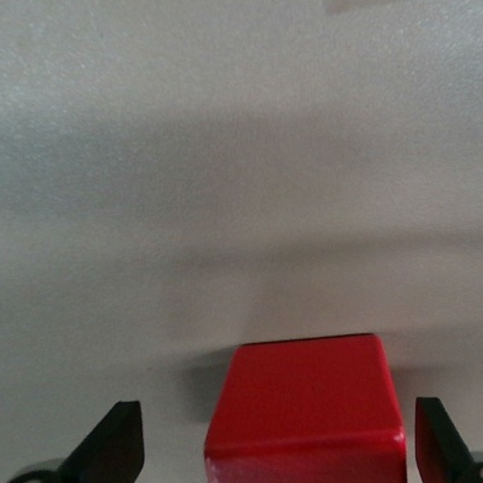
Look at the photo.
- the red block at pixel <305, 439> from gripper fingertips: 5.5 cm
